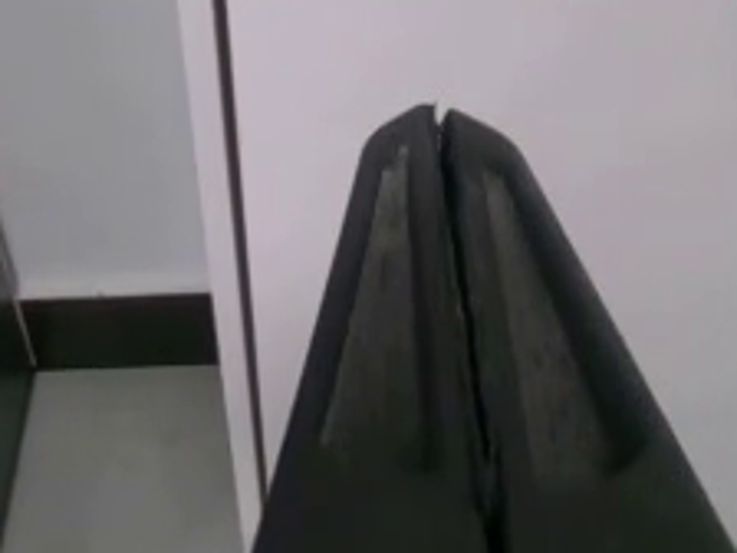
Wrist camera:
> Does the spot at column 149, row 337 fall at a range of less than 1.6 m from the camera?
yep
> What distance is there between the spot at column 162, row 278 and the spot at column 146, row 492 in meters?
0.14
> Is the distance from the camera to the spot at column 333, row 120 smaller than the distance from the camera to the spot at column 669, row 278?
yep
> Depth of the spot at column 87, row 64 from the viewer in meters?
0.59
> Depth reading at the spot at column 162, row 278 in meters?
0.71
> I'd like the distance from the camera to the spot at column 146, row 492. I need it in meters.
0.69
